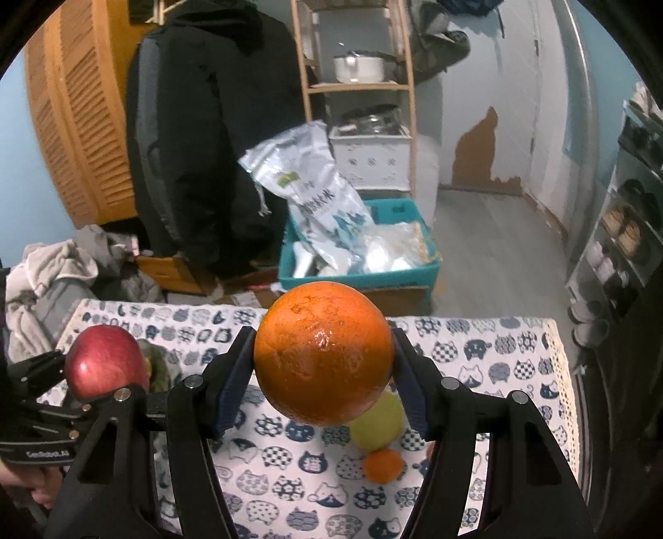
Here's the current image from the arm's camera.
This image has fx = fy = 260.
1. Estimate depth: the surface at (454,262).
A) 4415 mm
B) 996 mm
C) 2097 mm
B) 996 mm
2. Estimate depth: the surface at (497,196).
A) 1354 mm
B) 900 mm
A) 1354 mm
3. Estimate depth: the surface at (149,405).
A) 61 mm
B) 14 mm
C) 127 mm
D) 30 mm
A) 61 mm
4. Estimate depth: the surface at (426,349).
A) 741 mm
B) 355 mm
B) 355 mm
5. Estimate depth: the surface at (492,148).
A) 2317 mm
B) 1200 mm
B) 1200 mm
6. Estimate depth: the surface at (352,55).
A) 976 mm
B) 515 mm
B) 515 mm
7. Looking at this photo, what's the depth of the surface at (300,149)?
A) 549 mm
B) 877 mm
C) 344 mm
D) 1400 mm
A) 549 mm
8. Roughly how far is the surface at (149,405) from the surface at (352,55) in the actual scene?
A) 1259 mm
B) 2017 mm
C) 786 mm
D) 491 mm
C) 786 mm
